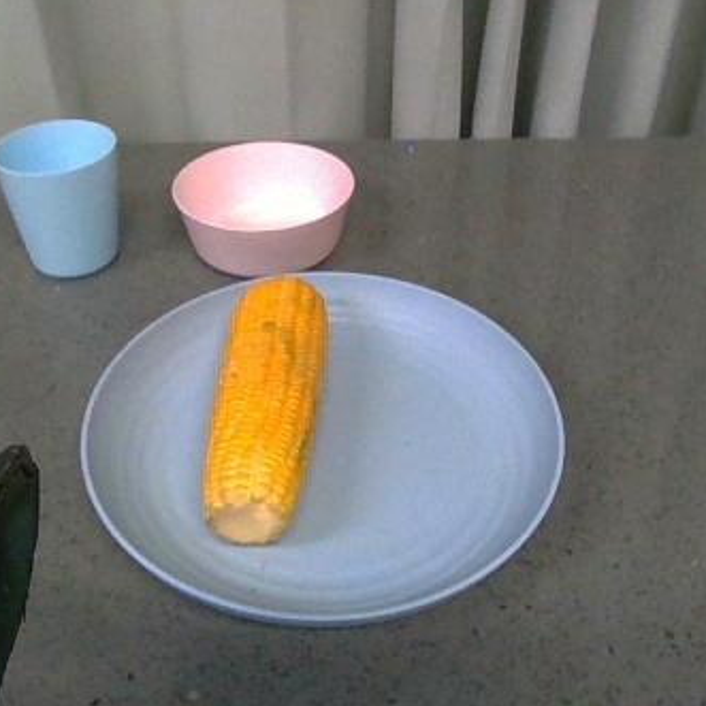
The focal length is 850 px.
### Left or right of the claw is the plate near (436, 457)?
Right.

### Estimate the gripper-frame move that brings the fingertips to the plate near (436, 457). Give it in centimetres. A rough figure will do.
Right 5 cm; down 21 cm; forward 23 cm.

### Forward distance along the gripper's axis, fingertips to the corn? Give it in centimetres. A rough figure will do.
24 cm.

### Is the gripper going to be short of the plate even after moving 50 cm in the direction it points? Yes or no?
No.

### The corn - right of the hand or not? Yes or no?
No.

